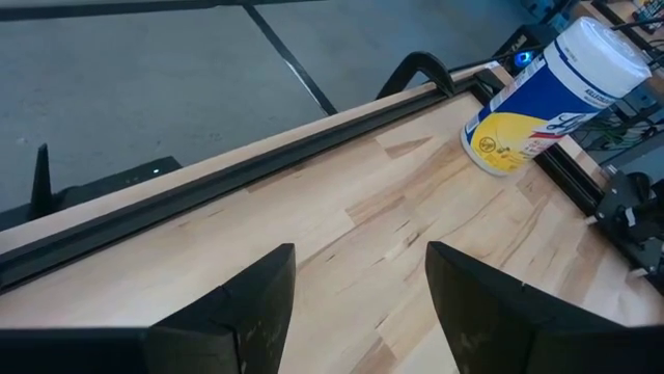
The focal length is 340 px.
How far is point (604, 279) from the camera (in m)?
0.51
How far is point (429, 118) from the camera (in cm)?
53.9
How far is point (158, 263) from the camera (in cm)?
27.8
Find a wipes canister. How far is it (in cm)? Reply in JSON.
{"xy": [588, 69], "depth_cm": 38.3}
